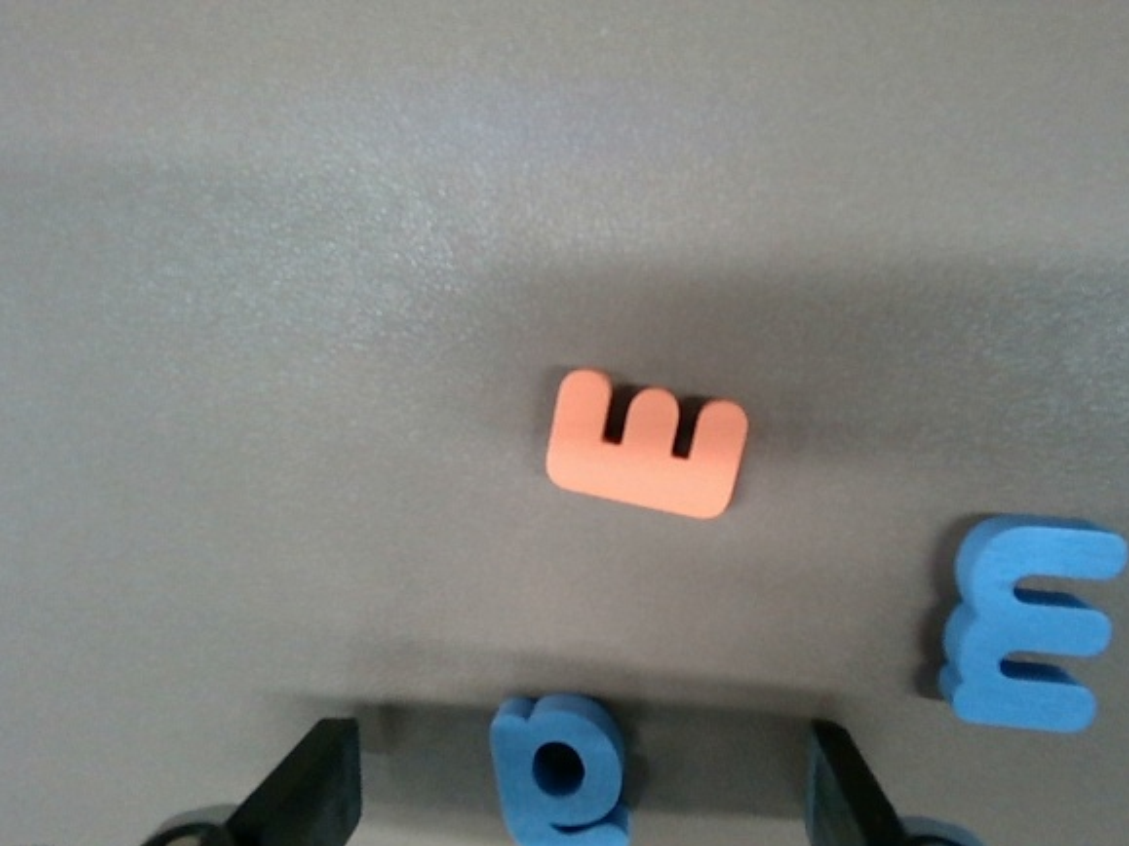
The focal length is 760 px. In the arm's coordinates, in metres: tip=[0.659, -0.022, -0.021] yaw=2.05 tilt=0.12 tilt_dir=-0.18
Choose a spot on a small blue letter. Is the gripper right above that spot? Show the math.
Small blue letter: at (562, 776)
Going straight down, the gripper lands at: (582, 761)
Gap right in the picture ≈ -0.002 m
Gap up in the picture ≈ 0.008 m
Picture right, in the arm's axes = (cos(yaw), sin(yaw)) = (cos(2.05), sin(2.05)) = (-0.461, 0.887)
Picture up, in the arm's axes = (-sin(yaw), cos(yaw)) = (-0.887, -0.461)
Move = gap right * picture right + gap up * picture up = -0.002 * (-0.461, 0.887) + 0.008 * (-0.887, -0.461) = (-0.006, -0.005) m
New position = tip + move = (0.659, -0.022) + (-0.006, -0.005) = (0.653, -0.027) m
Distance to move = sqrt((-0.006)^2 + (-0.005)^2) = 0.008 m
Lined up (within 0.02 m)? 0.008 < 0.02, so yes
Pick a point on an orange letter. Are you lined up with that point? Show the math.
Orange letter: at (648, 447)
Going straight down, the gripper lands at: (582, 761)
Gap right in the picture ≈ 0.016 m
Gap up in the picture ≈ 0.073 m
Picture right, in the arm's axes = (cos(yaw), sin(yaw)) = (cos(2.05), sin(2.05)) = (-0.461, 0.887)
Picture up, in the arm's axes = (-sin(yaw), cos(yaw)) = (-0.887, -0.461)
Move = gap right * picture right + gap up * picture up = 0.016 * (-0.461, 0.887) + 0.073 * (-0.887, -0.461) = (-0.072, -0.019) m
New position = tip + move = (0.659, -0.022) + (-0.072, -0.019) = (0.587, -0.041) m
Distance to move = sqrt((-0.072)^2 + (-0.019)^2) = 0.074 m
Lined up (within 0.02 m)? 0.074 >= 0.02, so no
